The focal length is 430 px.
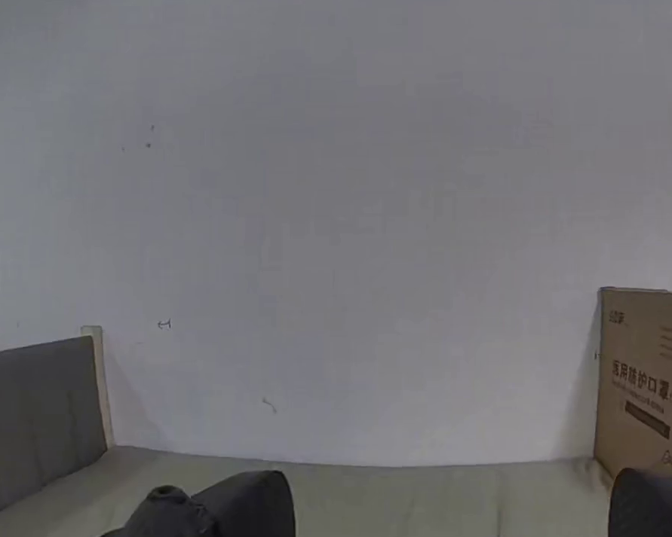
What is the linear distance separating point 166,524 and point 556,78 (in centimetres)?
132.4

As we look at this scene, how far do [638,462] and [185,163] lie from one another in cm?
144.8

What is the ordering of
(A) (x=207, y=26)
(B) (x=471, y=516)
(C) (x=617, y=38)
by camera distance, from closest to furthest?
1. (B) (x=471, y=516)
2. (C) (x=617, y=38)
3. (A) (x=207, y=26)

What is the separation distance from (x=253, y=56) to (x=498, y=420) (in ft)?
4.23

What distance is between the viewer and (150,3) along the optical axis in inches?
51.89

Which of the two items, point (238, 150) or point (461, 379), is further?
point (238, 150)

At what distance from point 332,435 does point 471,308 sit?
0.52 metres

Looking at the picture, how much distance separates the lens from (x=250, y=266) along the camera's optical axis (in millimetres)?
1197

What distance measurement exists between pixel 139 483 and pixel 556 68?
1.63 metres

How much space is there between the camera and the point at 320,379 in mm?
1150

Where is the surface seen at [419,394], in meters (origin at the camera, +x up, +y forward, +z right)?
(-0.338, 1.098, 0.216)

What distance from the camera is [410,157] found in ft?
3.70

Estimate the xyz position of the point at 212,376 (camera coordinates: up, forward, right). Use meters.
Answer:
(-0.302, 1.209, -0.369)

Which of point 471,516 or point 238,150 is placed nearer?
point 471,516

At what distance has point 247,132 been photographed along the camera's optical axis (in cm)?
121.5

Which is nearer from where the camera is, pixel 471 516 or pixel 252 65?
pixel 471 516

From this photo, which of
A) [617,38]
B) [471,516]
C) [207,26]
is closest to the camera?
[471,516]

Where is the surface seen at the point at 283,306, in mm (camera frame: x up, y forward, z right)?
(-101, 1175, -144)

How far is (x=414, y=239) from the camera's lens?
1.12 meters

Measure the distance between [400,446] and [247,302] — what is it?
58.2 cm

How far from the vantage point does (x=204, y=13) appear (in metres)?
1.27

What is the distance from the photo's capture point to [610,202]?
1011 mm

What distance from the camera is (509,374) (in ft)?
3.46
